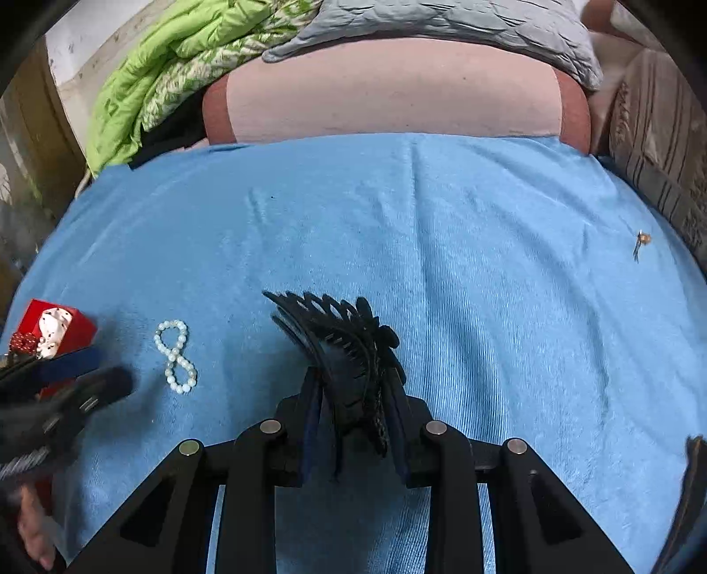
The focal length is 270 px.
Q: In terms of distance to the camera, which is greater: the pink pillow located at <389, 92> or point <298, 401>?
A: the pink pillow located at <389, 92>
Q: i need the depth for point <524, 413>
Round it.
A: ~0.12 m
Q: How far into the scene is point <255, 333>, counting from the camera? Round it.
A: ~0.18 m
Q: I want to know how far point <272, 310> is from the camera. Round it.
A: ~0.19 m
Q: Tell me the distance from the viewpoint to point <378, 115>. Round it.
A: ~0.37 m
Q: I want to know how far point <357, 216> is from the camera. Round it.
A: ~0.23 m
